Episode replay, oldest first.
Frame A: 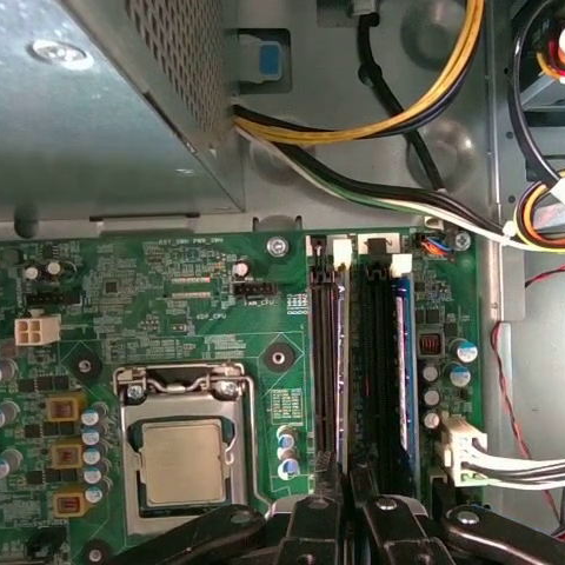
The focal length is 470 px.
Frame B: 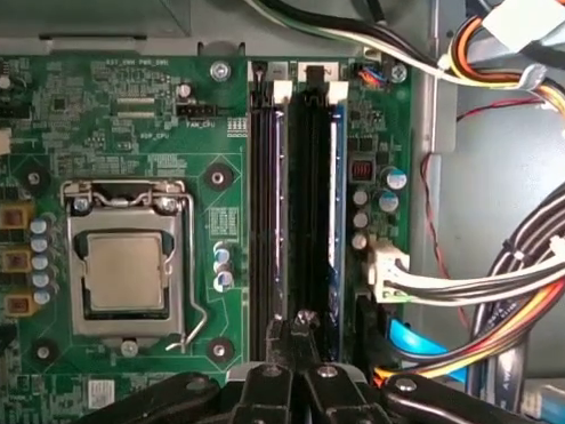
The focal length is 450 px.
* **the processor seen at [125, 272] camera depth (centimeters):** 18.5
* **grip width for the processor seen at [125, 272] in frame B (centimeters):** 3.3
